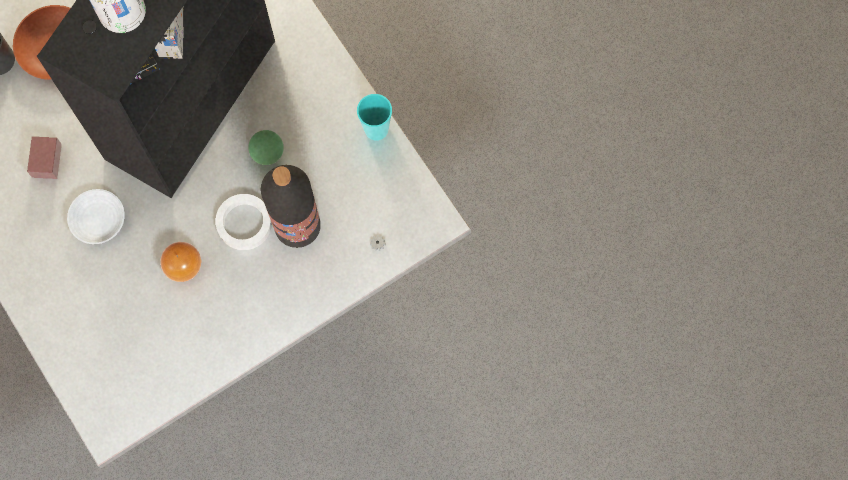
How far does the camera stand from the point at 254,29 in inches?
118.86

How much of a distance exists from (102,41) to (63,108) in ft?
1.838

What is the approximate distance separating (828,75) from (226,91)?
1.499 m

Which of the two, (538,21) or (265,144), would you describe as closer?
(265,144)

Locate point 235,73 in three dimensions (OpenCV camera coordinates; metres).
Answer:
(-0.365, -0.323, 3.011)

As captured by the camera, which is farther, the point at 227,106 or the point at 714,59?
the point at 714,59

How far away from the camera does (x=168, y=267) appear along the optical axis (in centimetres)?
285.1

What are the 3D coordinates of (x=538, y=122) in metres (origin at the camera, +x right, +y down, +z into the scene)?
(0.269, -0.276, 3.646)

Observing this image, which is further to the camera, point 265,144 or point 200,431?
point 200,431

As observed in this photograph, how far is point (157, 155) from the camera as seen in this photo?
2.786m

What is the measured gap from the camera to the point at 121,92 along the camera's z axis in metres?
2.452

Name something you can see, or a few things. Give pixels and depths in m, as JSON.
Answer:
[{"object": "block", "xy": [44, 157], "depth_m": 2.933}, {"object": "ball", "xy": [266, 147], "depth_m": 2.908}]

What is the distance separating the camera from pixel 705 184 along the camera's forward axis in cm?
360.1

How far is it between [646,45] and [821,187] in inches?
20.79

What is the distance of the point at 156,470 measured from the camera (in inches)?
135.30

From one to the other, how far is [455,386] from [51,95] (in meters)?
1.105

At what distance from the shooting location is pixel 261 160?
9.581ft

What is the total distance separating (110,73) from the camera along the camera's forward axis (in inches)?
96.89
